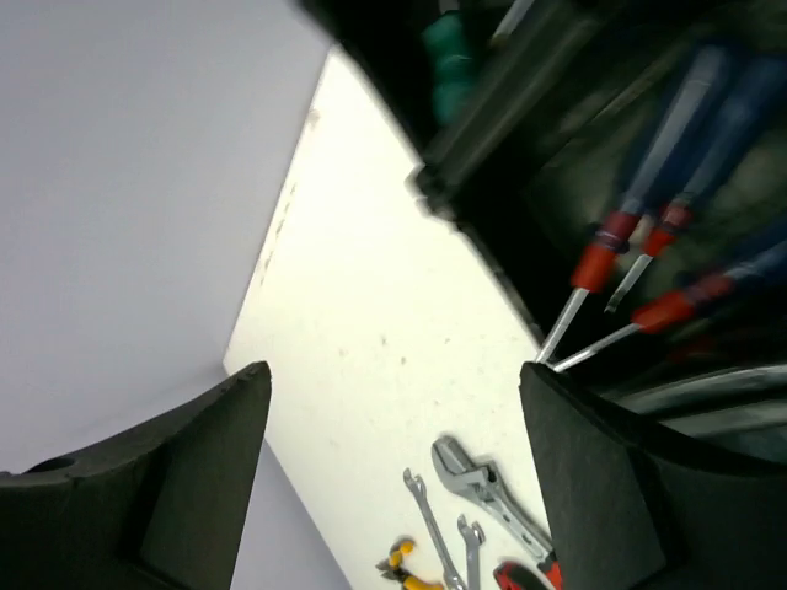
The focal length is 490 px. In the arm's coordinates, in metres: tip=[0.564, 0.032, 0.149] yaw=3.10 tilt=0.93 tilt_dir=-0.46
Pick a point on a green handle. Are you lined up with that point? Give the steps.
Green handle: at (449, 55)
Where the gripper would land if lowered straight down: (613, 258)
Error right in the picture ~ -0.097 m
Error up in the picture ~ 0.081 m
Picture right, in the arm's axes = (cos(yaw), sin(yaw)) = (cos(3.10), sin(3.10)) = (-0.999, 0.042)
Picture up, in the arm's axes = (-sin(yaw), cos(yaw)) = (-0.042, -0.999)
Move = error right * picture right + error up * picture up = -0.097 * (-0.999, 0.042) + 0.081 * (-0.042, -0.999) = (0.094, -0.085) m
Target = tip + move = (0.564, 0.032) + (0.094, -0.085) = (0.658, -0.053) m
Length of the move = sqrt(0.094**2 + (-0.085)**2) = 0.127 m
Lined up (within 0.02 m)? 0.127 >= 0.02, so no
